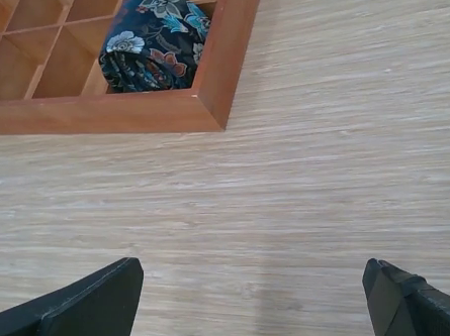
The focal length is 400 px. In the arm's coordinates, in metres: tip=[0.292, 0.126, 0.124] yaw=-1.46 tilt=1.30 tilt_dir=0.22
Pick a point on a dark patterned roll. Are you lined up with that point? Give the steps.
Dark patterned roll: pixel (152, 50)
Going straight down, the gripper lands at: (318, 319)
Offset right in the picture ≈ -0.089 m
Offset up in the picture ≈ 0.176 m
Picture right, in the arm's axes = (cos(yaw), sin(yaw)) = (cos(-1.46), sin(-1.46)) = (0.111, -0.994)
Picture up, in the arm's axes = (-sin(yaw), cos(yaw)) = (0.994, 0.111)
Move = offset right × picture right + offset up × picture up = -0.089 × (0.111, -0.994) + 0.176 × (0.994, 0.111) = (0.165, 0.108) m
Goal = tip + move = (0.292, 0.126) + (0.165, 0.108) = (0.457, 0.234) m
Length of the move = √(0.165² + 0.108²) = 0.197 m
Lined up (within 0.02 m)? 0.197 ≥ 0.02, so no
